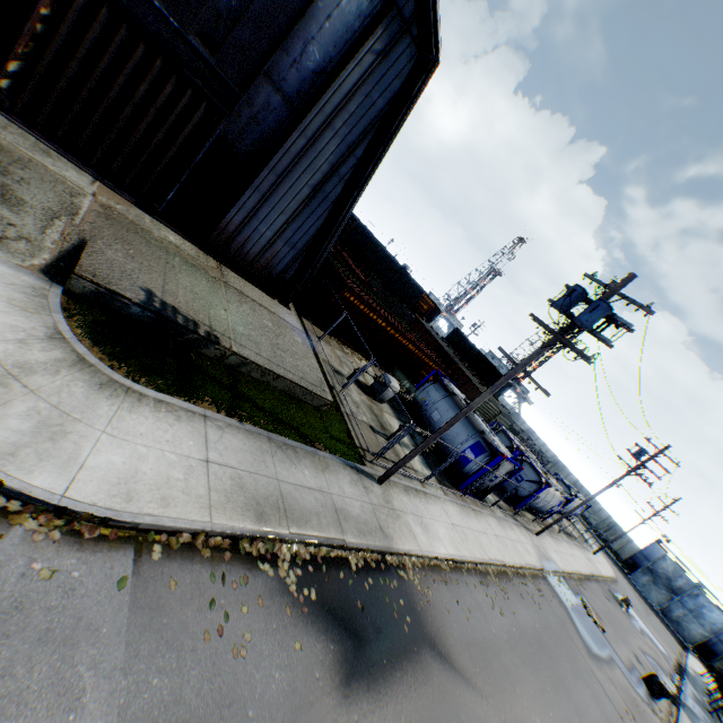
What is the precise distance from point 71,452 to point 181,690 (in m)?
3.65

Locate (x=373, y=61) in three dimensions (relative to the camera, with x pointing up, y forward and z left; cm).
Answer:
(1037, 1250, -41)

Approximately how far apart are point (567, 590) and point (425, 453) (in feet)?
42.2

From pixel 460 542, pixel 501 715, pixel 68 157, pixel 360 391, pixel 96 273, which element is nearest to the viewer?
pixel 96 273

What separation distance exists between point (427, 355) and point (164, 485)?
2076 cm

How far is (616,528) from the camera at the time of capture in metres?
51.3

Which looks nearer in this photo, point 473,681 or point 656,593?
point 473,681

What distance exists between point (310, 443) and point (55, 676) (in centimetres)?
759

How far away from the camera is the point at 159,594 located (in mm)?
5246

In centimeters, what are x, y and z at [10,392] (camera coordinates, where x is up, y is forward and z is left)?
(-47, 548, 532)

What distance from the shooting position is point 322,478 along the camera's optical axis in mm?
10133

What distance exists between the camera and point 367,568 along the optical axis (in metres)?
9.16

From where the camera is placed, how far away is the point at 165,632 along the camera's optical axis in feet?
16.3

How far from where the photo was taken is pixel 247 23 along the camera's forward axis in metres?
10.7

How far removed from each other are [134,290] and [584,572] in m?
34.8

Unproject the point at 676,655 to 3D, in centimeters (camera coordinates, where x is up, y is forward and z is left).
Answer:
(-2707, 3325, -2894)

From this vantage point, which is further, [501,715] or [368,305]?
[368,305]

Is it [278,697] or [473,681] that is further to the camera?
[473,681]

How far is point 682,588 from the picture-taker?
44938 mm

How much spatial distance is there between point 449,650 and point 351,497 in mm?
4456

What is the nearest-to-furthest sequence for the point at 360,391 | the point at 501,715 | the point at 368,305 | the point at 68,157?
the point at 501,715 → the point at 68,157 → the point at 360,391 → the point at 368,305

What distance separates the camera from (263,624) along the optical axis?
6.10m

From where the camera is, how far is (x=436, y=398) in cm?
2175
